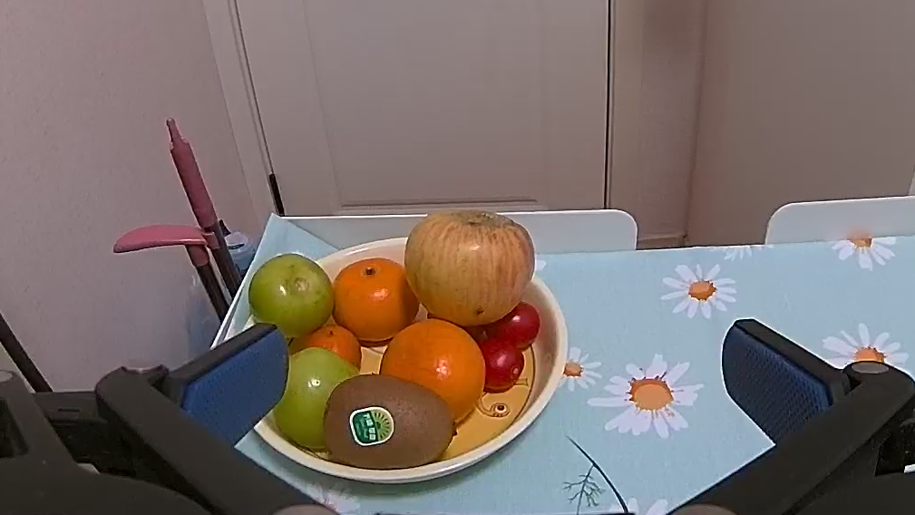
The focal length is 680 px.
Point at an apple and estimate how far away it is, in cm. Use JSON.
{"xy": [288, 293], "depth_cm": 38.1}
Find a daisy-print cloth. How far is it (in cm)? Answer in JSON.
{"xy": [641, 416], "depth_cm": 37.3}
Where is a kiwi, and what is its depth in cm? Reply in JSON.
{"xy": [379, 420], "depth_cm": 30.3}
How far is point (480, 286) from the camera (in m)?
0.362
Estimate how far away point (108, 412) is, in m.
0.081
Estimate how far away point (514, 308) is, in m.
0.406
